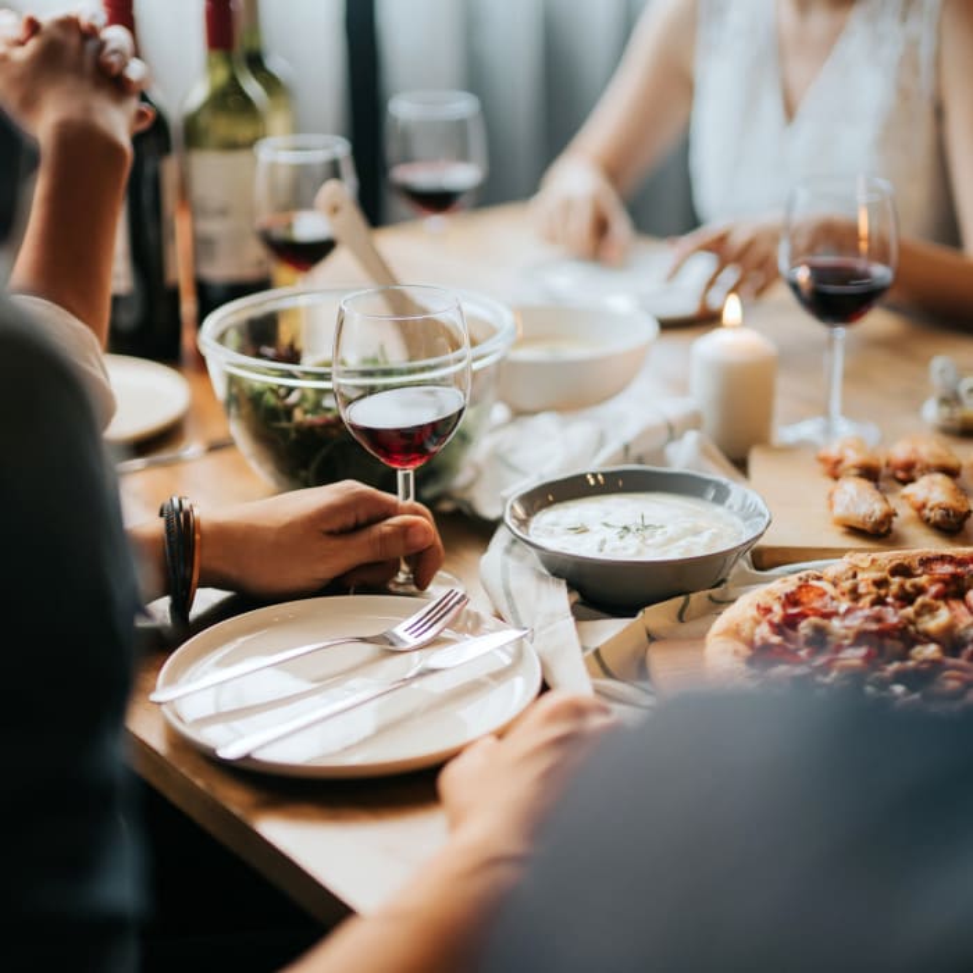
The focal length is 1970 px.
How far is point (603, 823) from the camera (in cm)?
91.8
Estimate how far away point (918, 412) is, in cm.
172.4
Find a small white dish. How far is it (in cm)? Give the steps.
Position in the image: (366, 726)
Edge pixels: (157, 684), (535, 692)
Size in pixels = √((535 - 157)² + (692 - 684)²) = 378 px
Real size ≈ 22.8 cm
Distance from the camera = focal length × real size / size in pixels = 1970 × 22.8 / 378 = 118.8 cm
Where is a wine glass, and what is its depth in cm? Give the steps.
Position in the image: (403, 382)
Edge pixels: (398, 285), (414, 594)
Size in pixels = √((414 - 398)² + (594 - 285)²) = 309 px
Real size ≈ 20.7 cm
Distance from the camera = focal length × real size / size in pixels = 1970 × 20.7 / 309 = 132.0 cm
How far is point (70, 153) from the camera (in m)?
1.497
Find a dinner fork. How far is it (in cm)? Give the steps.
Position in the image: (385, 638)
Edge pixels: (149, 697), (469, 599)
Size in pixels = √((469 - 149)² + (697 - 599)²) = 335 px
Real size ≈ 21.2 cm
Distance from the camera = focal length × real size / size in pixels = 1970 × 21.2 / 335 = 124.7 cm
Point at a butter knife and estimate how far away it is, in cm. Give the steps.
Position in the image: (373, 692)
Edge pixels: (220, 756), (526, 628)
Size in pixels = √((526 - 220)² + (756 - 628)²) = 332 px
Real size ≈ 20.2 cm
Distance from the camera = focal length × real size / size in pixels = 1970 × 20.2 / 332 = 119.9 cm
